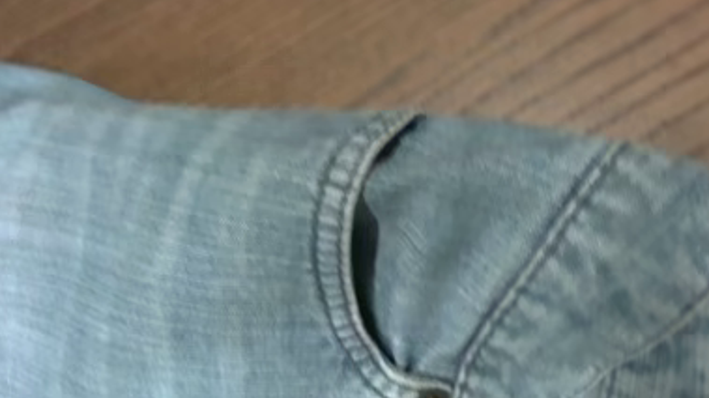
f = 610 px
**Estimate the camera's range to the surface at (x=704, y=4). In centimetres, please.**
19.2 cm.

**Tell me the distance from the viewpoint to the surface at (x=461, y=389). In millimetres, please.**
171 mm.

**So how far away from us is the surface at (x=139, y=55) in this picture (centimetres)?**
27.2 cm.

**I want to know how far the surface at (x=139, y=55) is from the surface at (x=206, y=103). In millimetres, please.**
42 mm.

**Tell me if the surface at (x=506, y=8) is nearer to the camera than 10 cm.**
No.

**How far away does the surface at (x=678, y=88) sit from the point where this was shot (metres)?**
0.190 m.

